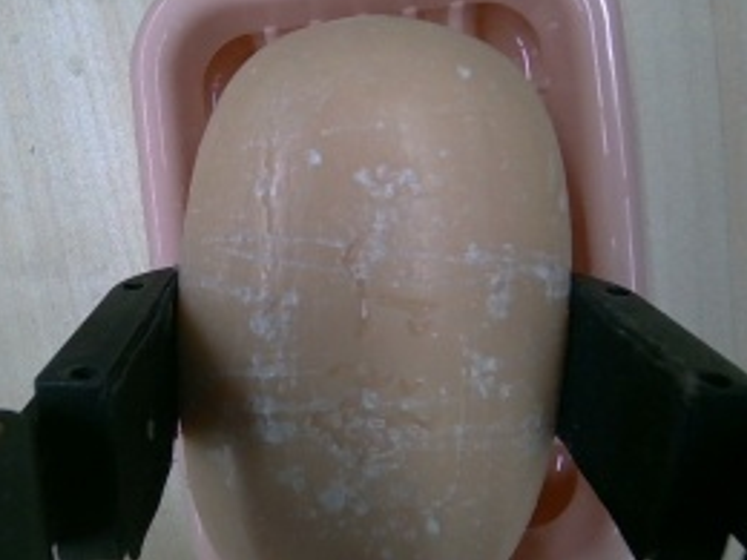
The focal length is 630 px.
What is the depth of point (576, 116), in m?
0.11
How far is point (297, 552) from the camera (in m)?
0.08
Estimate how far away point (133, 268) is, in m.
0.14
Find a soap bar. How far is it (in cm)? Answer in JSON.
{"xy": [374, 282], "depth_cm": 7.6}
